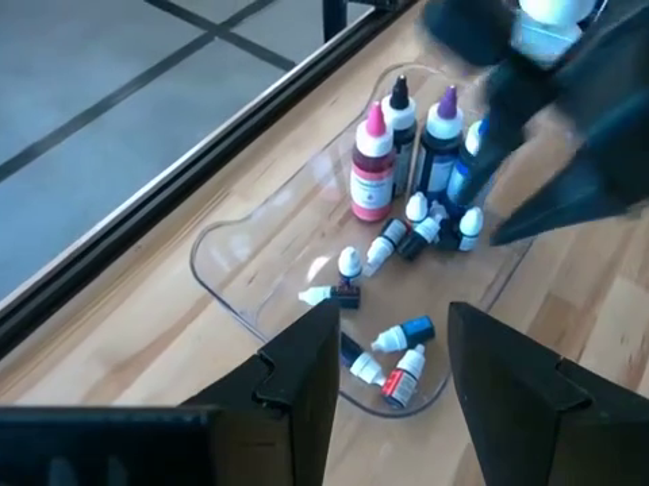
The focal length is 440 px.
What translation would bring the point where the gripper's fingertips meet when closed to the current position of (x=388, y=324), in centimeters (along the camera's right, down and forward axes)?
(3.2, 4.6, 23.9)

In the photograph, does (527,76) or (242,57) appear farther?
(242,57)

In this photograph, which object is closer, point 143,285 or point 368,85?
point 143,285

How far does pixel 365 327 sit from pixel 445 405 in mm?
84

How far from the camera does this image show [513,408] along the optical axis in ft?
0.230

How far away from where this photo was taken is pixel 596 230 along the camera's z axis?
0.385 meters

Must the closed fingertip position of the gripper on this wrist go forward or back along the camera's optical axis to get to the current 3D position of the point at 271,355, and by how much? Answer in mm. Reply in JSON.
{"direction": "back", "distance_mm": 34}

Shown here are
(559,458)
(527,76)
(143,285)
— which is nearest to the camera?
(559,458)

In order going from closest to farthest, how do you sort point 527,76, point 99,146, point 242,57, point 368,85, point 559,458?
point 559,458, point 527,76, point 368,85, point 99,146, point 242,57

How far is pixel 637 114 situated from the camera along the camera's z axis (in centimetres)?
15.2

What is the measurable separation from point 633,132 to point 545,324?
8.77 inches

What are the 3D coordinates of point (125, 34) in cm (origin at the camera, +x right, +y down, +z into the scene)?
(-91.7, -96.6, 210.4)

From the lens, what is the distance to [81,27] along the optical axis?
2140mm

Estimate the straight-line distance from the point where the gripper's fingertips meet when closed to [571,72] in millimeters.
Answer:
169

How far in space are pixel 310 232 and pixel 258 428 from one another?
1.171 feet

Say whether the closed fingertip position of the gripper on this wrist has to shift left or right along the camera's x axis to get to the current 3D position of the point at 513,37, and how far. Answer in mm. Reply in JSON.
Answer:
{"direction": "right", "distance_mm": 67}

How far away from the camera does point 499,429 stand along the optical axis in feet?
0.248

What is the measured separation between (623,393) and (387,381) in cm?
25.9

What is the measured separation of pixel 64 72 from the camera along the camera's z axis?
1954 millimetres

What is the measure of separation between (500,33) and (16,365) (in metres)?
0.391

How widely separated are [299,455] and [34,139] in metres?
2.031

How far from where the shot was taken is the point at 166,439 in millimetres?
36

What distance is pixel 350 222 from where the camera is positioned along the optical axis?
0.404 metres

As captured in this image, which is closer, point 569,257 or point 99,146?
point 569,257

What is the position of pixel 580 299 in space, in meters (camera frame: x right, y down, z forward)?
(0.216, 0.047, 0.349)

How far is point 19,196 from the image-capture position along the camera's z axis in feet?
5.171

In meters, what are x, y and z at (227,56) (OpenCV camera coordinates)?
(-0.428, -0.837, 2.003)
